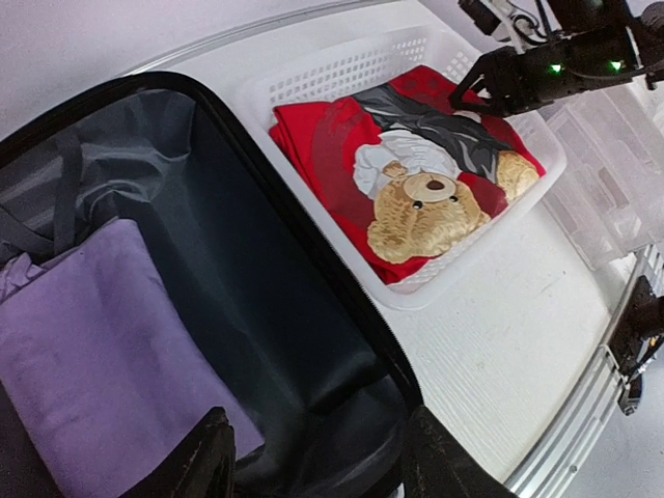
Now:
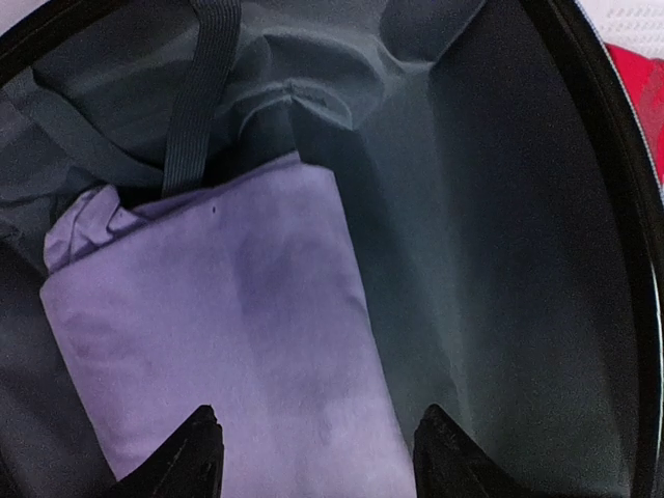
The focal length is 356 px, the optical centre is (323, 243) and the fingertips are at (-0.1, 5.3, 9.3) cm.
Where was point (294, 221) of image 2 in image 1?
[118, 246]
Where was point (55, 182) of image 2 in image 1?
out of view
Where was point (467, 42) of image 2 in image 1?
[195, 142]
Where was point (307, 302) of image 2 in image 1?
[129, 285]
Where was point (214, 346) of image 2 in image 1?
[90, 331]
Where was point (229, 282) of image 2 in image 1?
[93, 290]
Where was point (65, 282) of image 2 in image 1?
[3, 314]
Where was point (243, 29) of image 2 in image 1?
[84, 158]
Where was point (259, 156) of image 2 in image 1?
[100, 223]
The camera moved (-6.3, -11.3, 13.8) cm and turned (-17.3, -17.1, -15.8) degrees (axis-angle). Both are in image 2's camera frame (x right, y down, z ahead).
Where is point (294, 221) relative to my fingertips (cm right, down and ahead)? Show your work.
Same point in image 1: (118, 246)
Lens distortion: too large to triangulate
Depth by eye ≈ 16.2 cm
Right of the camera = (x − centre x) × depth ÷ focal length = (294 − 323) × 16.2 ÷ 356 = -1.3 cm
Down from the camera = (y − centre y) × depth ÷ focal length = (221 − 243) × 16.2 ÷ 356 = -1.0 cm
Offset = (right, down, depth) − fingertips = (-1.3, -1.0, 16.2) − (-0.1, 5.3, 9.3) = (-1.2, -6.3, 6.9) cm
Between the fingers? no
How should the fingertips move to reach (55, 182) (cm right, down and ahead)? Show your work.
Same point in image 1: out of view, so can't triangulate
Depth by eye ≈ 16.6 cm
Right of the camera ≈ -15.8 cm
Down from the camera ≈ -3.6 cm
Offset = (right, down, depth) − fingertips = (-15.8, -3.6, 16.6) − (-0.1, 5.3, 9.3) = (-15.7, -8.9, 7.3) cm
Between the fingers? no
